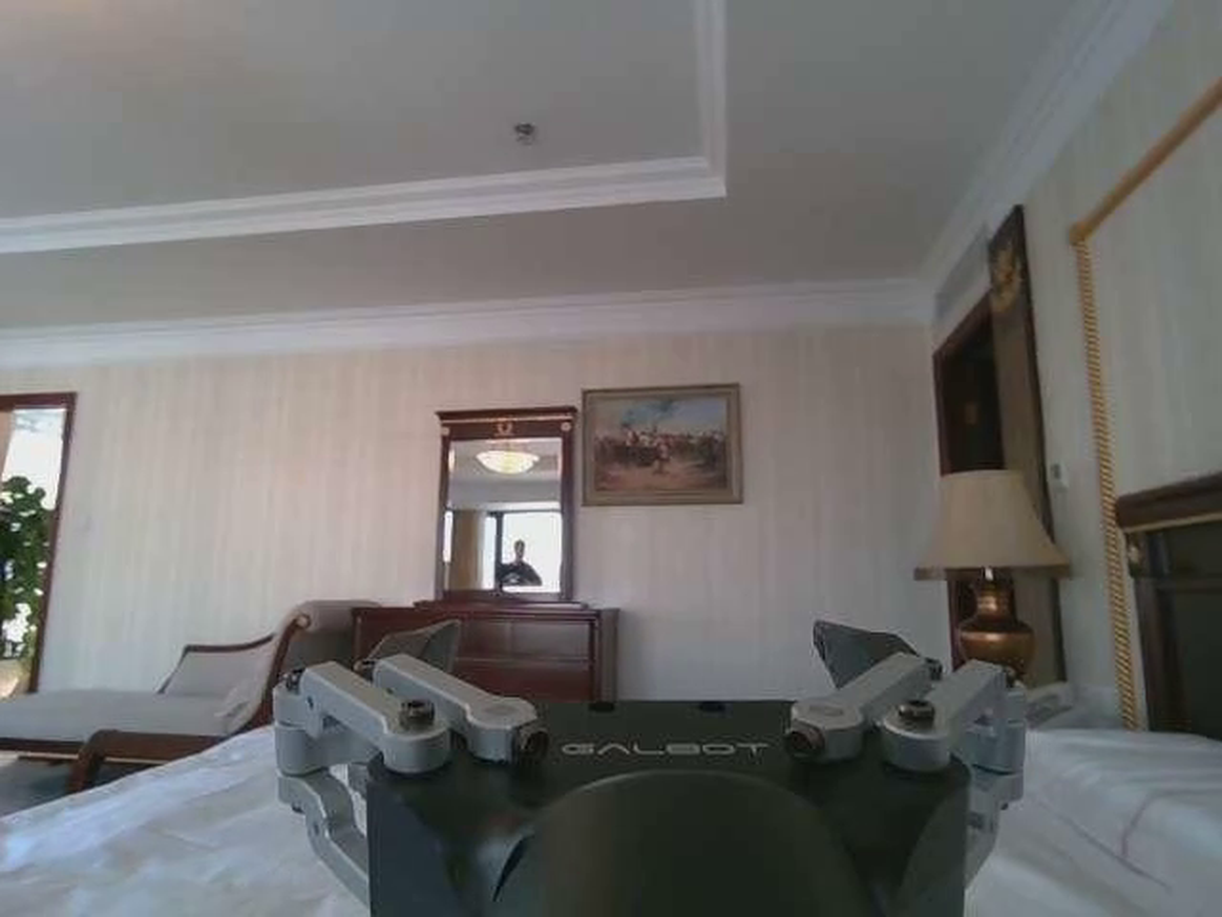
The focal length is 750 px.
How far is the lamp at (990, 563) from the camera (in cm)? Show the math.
Physical size ≈ 52.8 cm
Endpoints: (960, 646), (1021, 480)
Size in the image = √((1021 − 960)² + (646 − 480)²) = 177 px
Depth = focal length × physical size / size in the image = 750 × 52.8 / 177 = 223.7 cm
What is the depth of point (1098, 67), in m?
1.958
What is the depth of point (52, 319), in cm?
426.7
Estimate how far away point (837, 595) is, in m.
3.496
